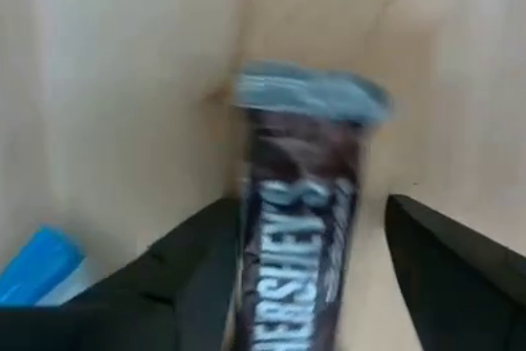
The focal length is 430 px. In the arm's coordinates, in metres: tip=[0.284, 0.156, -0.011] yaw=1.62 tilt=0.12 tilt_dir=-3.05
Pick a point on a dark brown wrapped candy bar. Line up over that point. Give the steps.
Dark brown wrapped candy bar: pixel (299, 242)
Where the gripper would land: (324, 219)
Offset right in the image ≈ -0.007 m
Offset up in the image ≈ 0.003 m
Image right, in the arm's axes = (cos(yaw), sin(yaw)) = (cos(1.62), sin(1.62)) = (-0.049, 0.999)
Image up, in the arm's axes = (-sin(yaw), cos(yaw)) = (-0.999, -0.049)
Move = offset right × image right + offset up × image up = -0.007 × (-0.049, 0.999) + 0.003 × (-0.999, -0.049) = (-0.003, -0.007) m
Goal = tip + move = (0.284, 0.156) + (-0.003, -0.007) = (0.281, 0.149) m
Distance to move = √((-0.003)² + (-0.007)²) = 0.008 m
Lined up already (within 0.02 m)? 0.008 < 0.02, so yes
